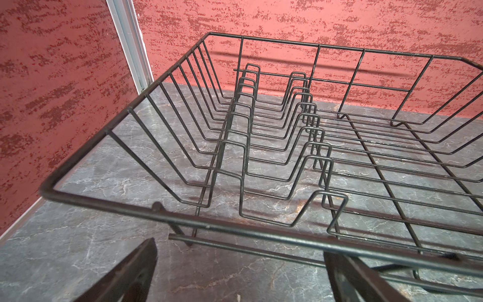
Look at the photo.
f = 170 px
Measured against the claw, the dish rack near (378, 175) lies right.
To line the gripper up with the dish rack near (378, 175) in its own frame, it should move 21.0 cm right and 6.0 cm down.
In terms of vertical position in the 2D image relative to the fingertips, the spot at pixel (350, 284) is further down.
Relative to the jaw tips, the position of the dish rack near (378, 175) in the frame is higher.
